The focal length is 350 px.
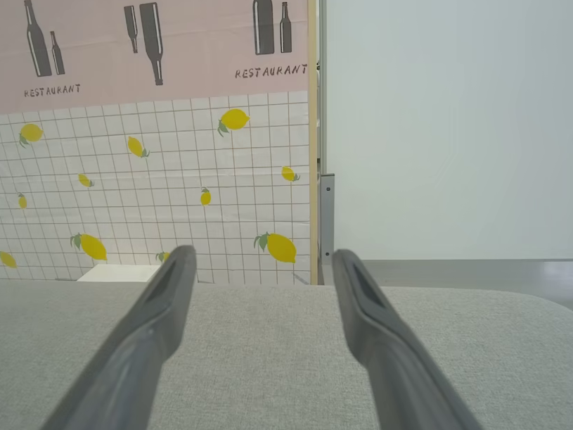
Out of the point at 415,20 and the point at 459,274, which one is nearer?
the point at 415,20

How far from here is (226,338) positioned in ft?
1.19

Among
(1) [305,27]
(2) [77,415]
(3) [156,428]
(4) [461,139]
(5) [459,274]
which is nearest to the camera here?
(2) [77,415]

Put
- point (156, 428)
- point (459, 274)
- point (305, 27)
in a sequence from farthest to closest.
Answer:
point (459, 274)
point (305, 27)
point (156, 428)

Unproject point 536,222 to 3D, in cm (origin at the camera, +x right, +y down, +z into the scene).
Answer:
(71.6, 2.0, 106.0)

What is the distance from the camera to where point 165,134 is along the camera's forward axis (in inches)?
35.25

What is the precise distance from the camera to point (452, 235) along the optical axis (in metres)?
1.09

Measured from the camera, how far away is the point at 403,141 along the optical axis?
3.308 ft

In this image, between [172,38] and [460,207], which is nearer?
[172,38]

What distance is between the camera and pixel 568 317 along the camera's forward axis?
40.3 centimetres

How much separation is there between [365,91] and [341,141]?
0.14 meters

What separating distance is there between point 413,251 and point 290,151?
522mm

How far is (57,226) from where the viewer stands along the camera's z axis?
1007mm

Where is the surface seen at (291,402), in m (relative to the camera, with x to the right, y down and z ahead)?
(0.005, 0.153, 0.283)

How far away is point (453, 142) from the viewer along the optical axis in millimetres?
1002

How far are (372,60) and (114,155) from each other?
2.401 feet

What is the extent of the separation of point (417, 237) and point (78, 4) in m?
1.11

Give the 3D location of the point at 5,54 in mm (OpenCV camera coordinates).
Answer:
(-736, -424, 845)

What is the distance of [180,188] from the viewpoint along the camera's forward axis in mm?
939

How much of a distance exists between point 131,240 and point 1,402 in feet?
2.50

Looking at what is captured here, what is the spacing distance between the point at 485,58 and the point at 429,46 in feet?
0.47

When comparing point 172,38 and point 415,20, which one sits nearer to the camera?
point 172,38

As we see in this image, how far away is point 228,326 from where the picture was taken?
382 mm
